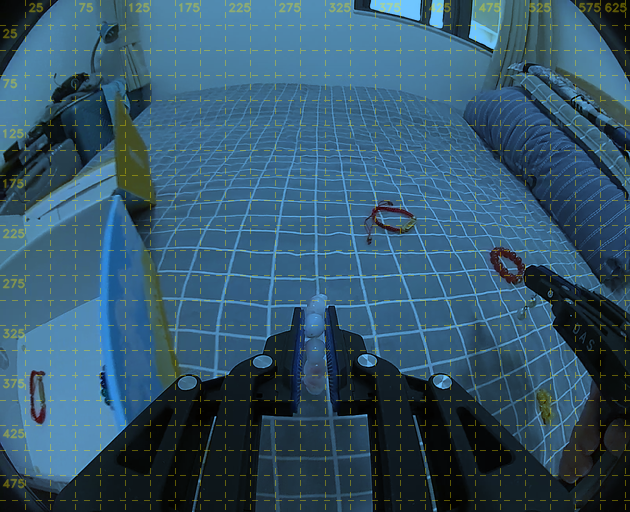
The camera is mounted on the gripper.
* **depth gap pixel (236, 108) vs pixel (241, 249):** 413 millimeters
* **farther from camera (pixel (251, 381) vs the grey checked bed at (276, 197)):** The grey checked bed at (276, 197)
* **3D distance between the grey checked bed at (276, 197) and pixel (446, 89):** 1069 millimeters
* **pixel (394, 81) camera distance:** 818 millimeters
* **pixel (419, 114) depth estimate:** 739 millimeters
